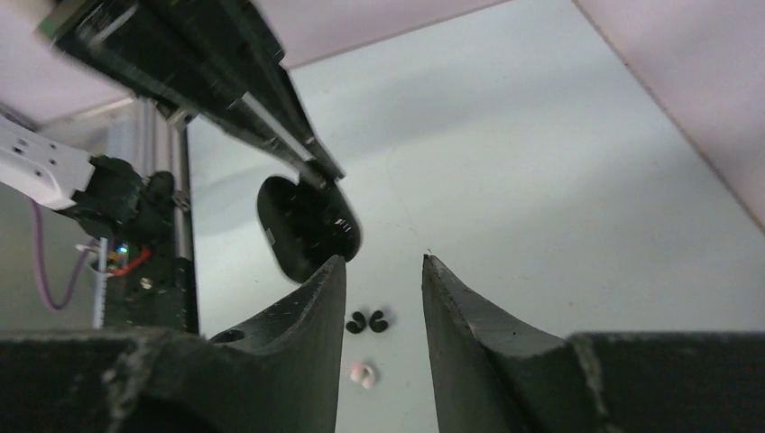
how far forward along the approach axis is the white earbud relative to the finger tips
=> 0.065 m or so.
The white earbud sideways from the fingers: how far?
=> 0.027 m left, more or less.
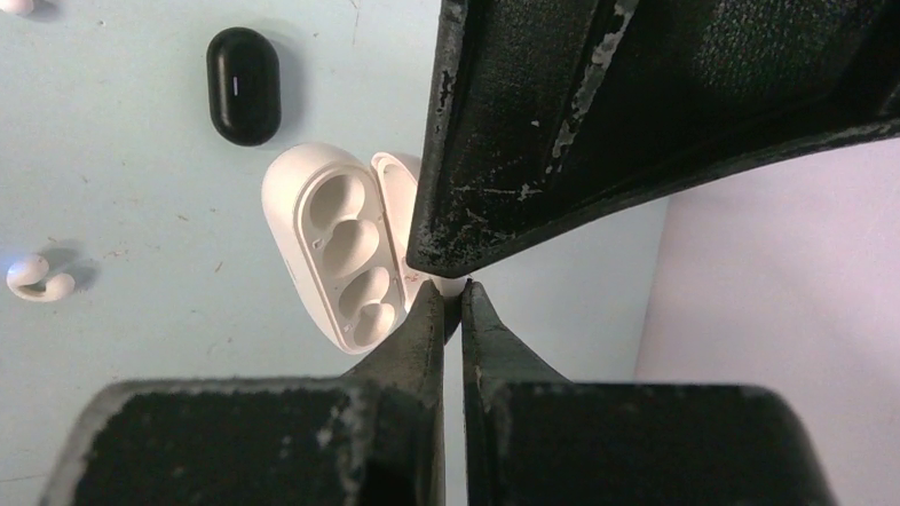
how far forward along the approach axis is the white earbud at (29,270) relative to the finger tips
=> 0.062 m or so.
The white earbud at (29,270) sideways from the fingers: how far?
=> 0.219 m left, more or less.
